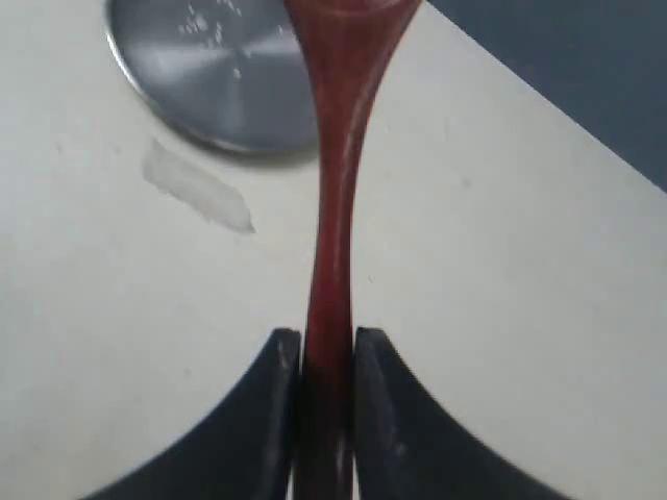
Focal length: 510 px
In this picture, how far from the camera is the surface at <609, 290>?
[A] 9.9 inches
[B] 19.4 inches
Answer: [B] 19.4 inches
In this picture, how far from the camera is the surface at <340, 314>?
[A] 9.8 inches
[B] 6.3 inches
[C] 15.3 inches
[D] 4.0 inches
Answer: [D] 4.0 inches
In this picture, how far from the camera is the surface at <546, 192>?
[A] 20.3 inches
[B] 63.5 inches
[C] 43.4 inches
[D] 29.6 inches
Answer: [A] 20.3 inches
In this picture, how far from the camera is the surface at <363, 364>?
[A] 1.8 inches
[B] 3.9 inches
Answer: [B] 3.9 inches
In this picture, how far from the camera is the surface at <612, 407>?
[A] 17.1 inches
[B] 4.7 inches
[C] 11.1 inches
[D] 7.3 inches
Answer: [A] 17.1 inches
